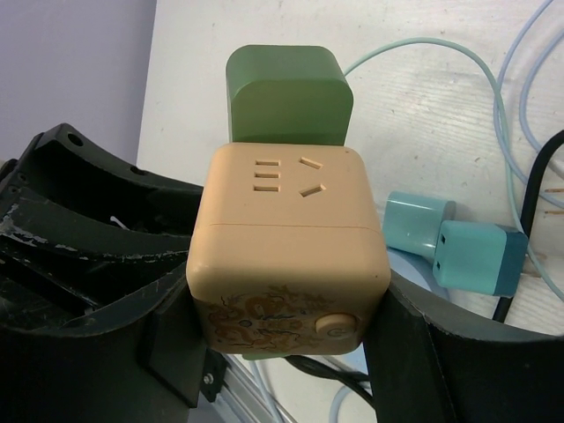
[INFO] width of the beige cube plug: 53 millimeters
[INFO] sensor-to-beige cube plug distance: 88 millimeters
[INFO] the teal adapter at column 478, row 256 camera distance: 207 millimeters
